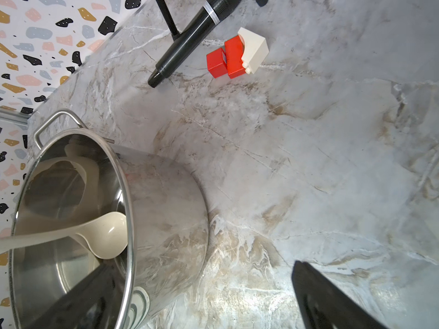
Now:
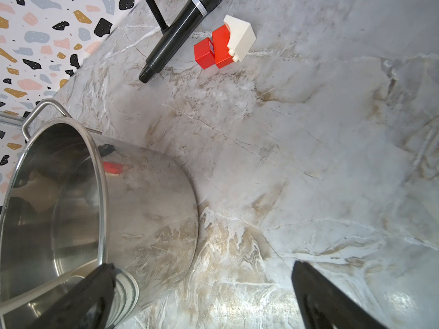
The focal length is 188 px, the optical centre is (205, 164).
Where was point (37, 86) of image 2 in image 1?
[37, 82]
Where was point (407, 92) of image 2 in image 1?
[415, 116]
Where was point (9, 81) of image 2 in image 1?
[7, 77]
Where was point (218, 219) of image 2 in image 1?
[228, 226]
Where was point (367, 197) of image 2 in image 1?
[373, 213]
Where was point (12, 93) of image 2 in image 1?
[10, 89]
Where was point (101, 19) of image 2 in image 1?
[106, 17]
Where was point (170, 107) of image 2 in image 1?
[179, 113]
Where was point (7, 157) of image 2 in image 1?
[5, 153]
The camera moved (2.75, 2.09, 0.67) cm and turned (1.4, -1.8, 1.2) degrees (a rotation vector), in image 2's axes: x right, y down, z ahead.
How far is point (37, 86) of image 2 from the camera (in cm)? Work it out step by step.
Same point in image 1: (37, 82)
Lens distortion: small, but non-square pixels can throw off triangulation
Depth: about 64.3 cm
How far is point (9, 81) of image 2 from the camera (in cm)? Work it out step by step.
Same point in image 1: (7, 77)
Lens distortion: small, but non-square pixels can throw off triangulation
Depth: about 60.1 cm
